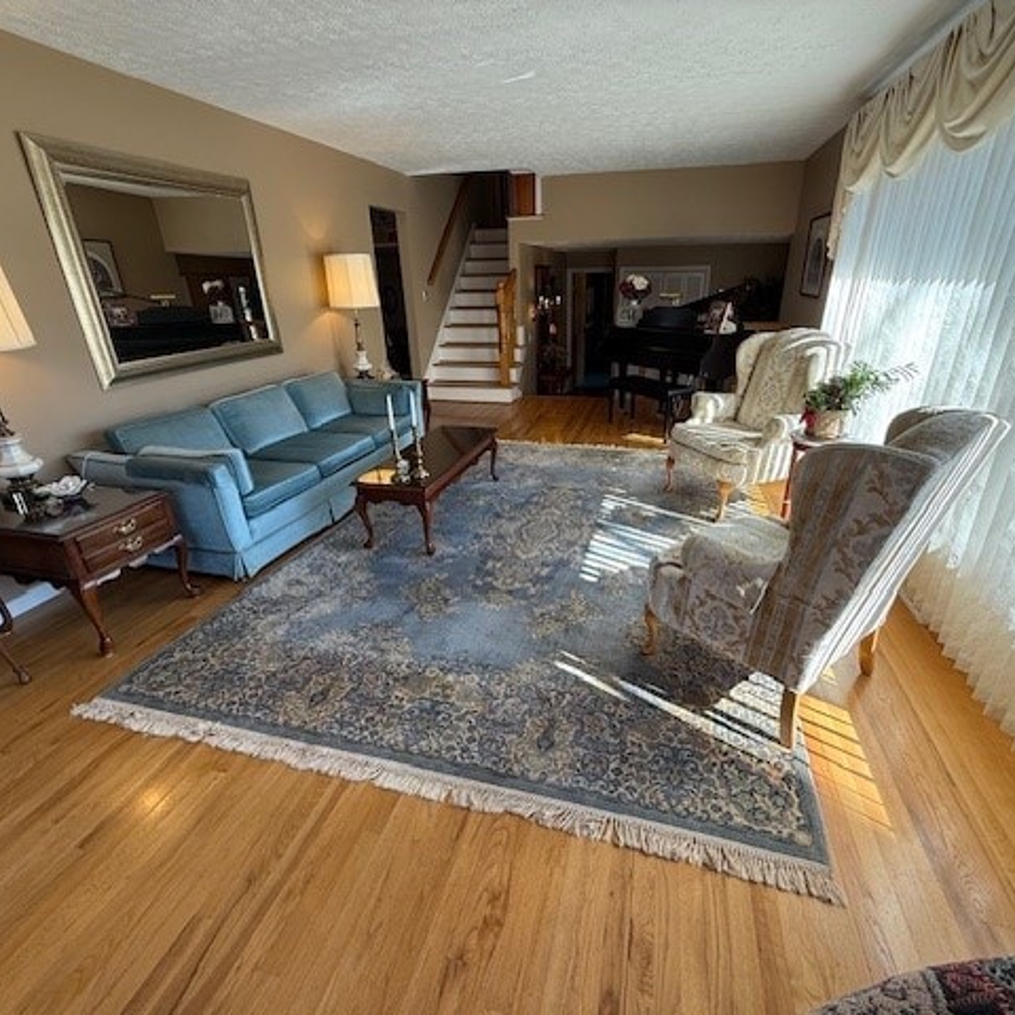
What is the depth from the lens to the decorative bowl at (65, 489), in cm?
224.6
